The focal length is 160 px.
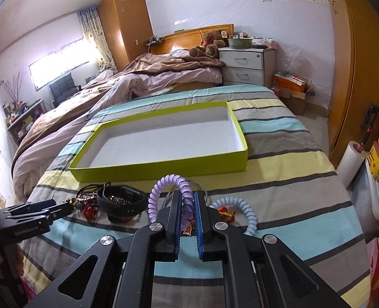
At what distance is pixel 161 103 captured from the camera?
423mm

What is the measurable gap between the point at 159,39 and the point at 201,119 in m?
2.323

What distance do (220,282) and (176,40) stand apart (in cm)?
235.5

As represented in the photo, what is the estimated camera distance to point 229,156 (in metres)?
0.179

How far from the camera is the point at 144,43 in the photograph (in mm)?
2019

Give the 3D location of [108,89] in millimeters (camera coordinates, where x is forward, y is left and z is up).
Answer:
(976, 581, 467)

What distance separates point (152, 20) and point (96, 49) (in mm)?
1130

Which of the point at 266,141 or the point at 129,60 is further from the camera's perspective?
the point at 129,60

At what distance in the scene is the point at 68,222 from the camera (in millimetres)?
166

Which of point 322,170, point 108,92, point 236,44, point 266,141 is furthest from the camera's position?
point 236,44

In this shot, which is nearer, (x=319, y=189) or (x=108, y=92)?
(x=319, y=189)

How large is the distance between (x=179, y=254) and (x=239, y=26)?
6.222ft

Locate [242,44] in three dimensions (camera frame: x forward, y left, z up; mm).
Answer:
(984, -426, 859)

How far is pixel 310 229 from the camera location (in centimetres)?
11.5

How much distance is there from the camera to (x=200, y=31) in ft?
4.808

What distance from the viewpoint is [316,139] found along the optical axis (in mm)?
922

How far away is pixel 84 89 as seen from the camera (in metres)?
1.640

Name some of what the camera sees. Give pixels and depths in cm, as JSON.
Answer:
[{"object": "striped bedsheet", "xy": [278, 163], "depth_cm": 19.2}]
